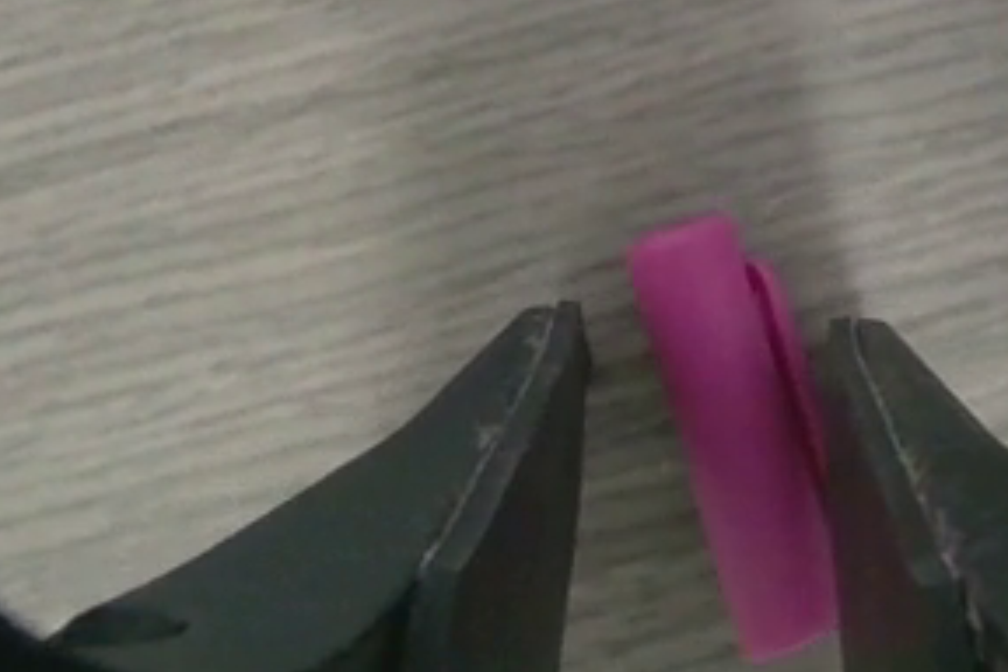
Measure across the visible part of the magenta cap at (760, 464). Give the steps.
Actual size ≈ 4.2 cm
Endpoints: (690, 221), (811, 637)
Apparent size = √((811 − 690)² + (637 − 221)²) = 433 px
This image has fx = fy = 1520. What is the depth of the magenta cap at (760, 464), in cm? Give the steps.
Depth = focal length × actual size ÷ apparent size = 1520 × 4.2 ÷ 433 = 14.7 cm
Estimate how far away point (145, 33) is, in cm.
15.0
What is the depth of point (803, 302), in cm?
15.4
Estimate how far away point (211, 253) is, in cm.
15.1
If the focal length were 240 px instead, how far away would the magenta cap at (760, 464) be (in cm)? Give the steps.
Depth = focal length × actual size ÷ apparent size = 240 × 4.2 ÷ 433 = 2.3 cm
